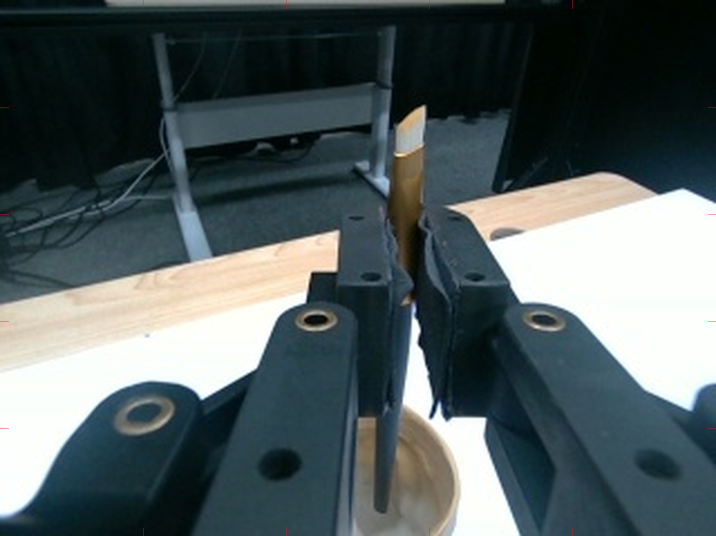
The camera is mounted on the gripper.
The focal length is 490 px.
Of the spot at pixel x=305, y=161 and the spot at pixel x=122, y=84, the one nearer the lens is the spot at pixel x=122, y=84.
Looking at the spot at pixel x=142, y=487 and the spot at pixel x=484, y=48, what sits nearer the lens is the spot at pixel x=142, y=487.
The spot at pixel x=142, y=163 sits 6 ft from the camera.
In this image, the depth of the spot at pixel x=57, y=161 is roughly 6 ft.
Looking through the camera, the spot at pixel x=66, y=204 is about 6 ft away.
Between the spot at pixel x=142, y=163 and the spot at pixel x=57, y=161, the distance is 1 ft.
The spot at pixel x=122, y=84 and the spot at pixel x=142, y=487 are 7 ft apart.
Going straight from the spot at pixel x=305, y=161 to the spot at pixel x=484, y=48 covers 4 ft.
